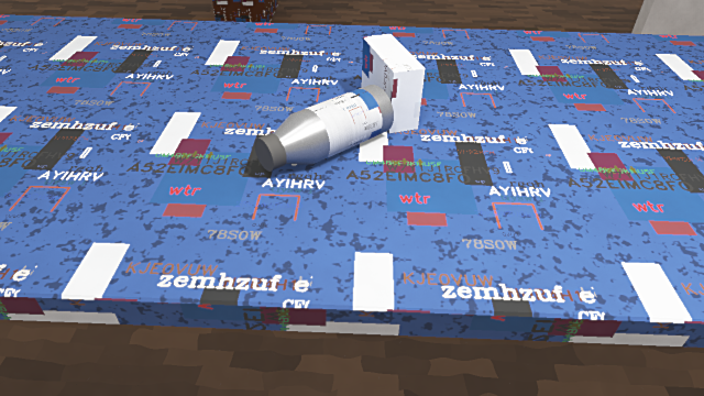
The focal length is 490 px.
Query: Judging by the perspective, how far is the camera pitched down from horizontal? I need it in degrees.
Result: 39
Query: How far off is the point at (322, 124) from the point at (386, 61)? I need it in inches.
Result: 3.9
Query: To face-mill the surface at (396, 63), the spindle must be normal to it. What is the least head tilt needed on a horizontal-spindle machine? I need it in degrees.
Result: 89
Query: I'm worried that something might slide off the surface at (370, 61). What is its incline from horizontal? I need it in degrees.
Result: 90
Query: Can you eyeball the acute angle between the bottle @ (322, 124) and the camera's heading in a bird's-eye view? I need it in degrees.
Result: 49
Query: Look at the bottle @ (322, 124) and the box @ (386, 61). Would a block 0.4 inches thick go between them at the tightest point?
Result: No.
